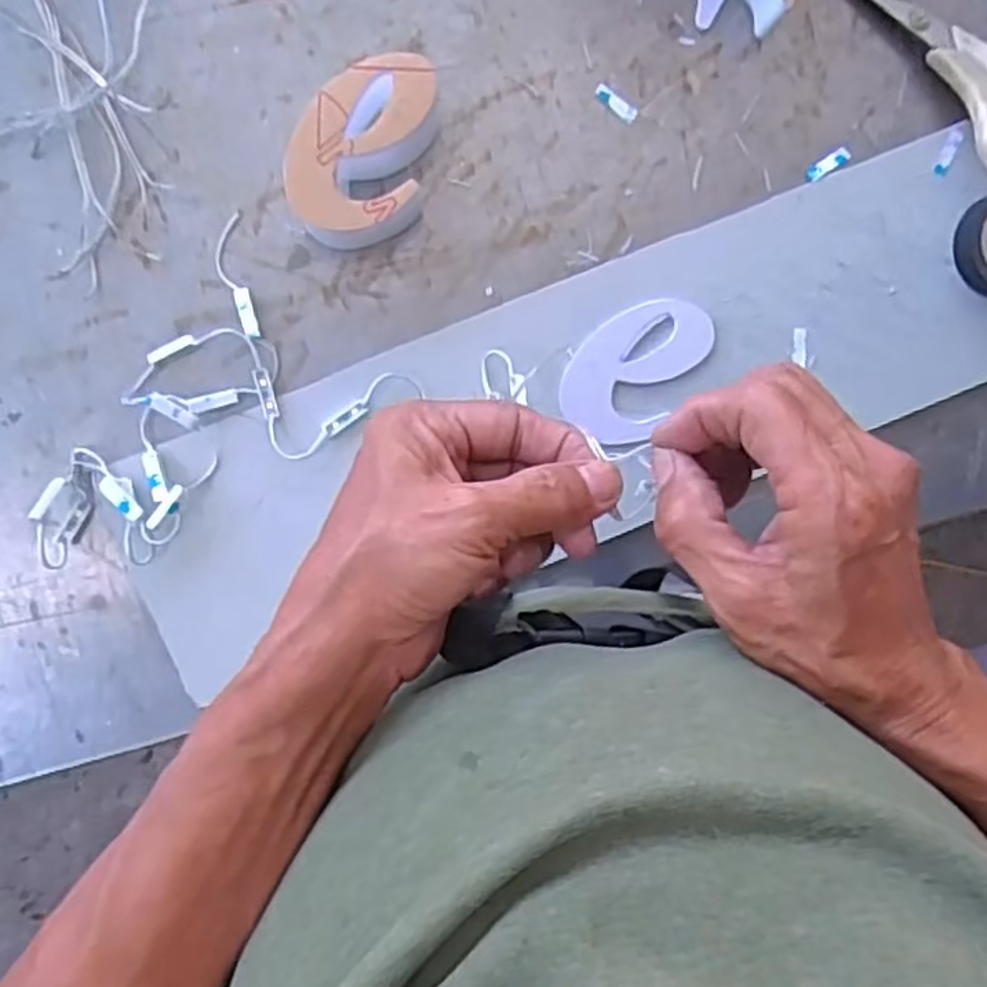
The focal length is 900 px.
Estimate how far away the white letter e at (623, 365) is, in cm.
48.6
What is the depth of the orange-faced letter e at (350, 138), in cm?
45.4
